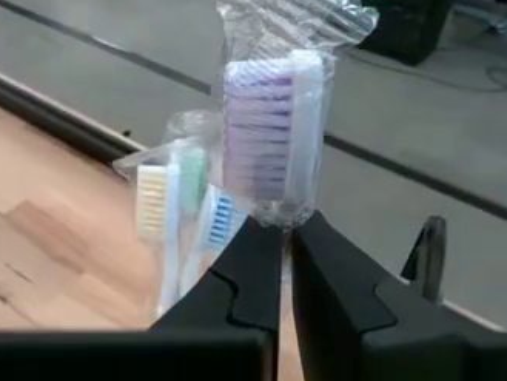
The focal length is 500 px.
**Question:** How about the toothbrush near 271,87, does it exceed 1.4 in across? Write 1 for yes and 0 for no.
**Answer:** 0

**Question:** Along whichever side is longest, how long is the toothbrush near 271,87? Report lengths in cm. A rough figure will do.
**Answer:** ~3 cm.

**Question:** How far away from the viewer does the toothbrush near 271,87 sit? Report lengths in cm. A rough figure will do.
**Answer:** ~9 cm.

